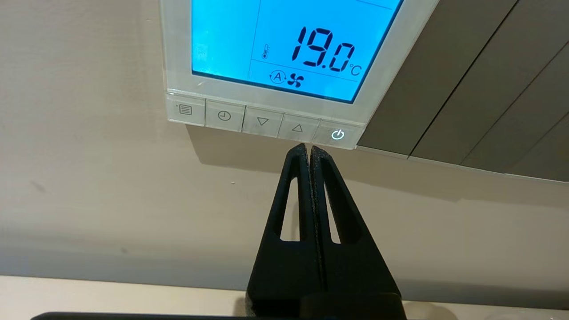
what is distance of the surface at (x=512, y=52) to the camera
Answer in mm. Maybe 106 mm.
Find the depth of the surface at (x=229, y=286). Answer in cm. 27.4 cm.
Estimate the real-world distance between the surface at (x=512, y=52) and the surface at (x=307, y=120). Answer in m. Approximately 0.080 m.
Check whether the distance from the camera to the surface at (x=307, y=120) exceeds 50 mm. Yes.
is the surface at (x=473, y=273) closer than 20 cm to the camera No.
